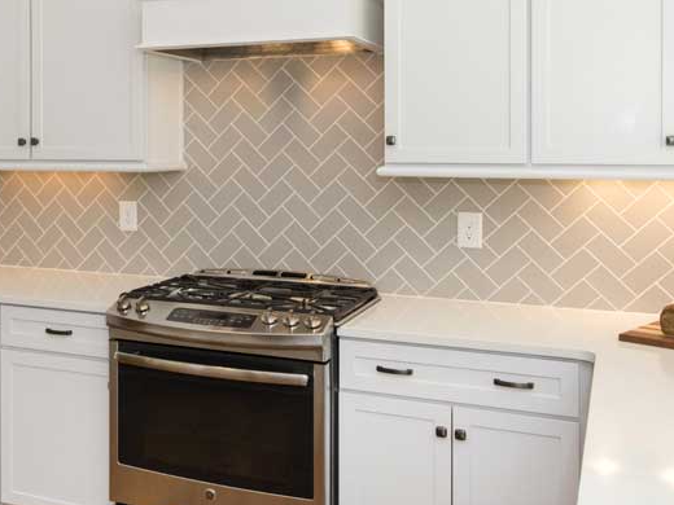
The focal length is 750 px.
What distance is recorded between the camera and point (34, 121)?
3.03 m

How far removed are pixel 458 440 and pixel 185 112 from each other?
68.9 inches

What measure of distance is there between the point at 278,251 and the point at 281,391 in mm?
816

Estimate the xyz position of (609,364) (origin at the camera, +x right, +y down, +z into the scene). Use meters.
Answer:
(0.68, 0.28, 1.81)

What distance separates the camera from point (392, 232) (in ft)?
9.08

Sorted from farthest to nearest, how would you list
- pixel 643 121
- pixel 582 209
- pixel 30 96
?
pixel 30 96 > pixel 582 209 > pixel 643 121

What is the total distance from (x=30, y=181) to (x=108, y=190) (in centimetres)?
43

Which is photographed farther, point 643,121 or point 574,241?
point 574,241

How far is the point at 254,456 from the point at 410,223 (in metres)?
0.99

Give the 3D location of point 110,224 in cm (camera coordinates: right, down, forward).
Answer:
(-96, -12, 328)

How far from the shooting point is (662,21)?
2.02 metres

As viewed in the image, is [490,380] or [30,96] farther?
[30,96]

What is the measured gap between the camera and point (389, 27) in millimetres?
2363

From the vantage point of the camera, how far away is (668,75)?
2.02 metres

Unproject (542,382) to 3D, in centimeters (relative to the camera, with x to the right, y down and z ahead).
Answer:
(57, 36, 203)

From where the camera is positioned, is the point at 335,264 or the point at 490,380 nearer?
the point at 490,380

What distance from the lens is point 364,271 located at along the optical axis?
9.25 ft

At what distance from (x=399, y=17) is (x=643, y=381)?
4.41 feet

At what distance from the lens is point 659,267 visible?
7.81 feet

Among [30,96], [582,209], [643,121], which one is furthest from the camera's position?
[30,96]

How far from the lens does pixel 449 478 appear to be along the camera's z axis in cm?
215

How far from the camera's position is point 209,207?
10.1 ft

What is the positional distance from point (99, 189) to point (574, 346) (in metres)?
2.16
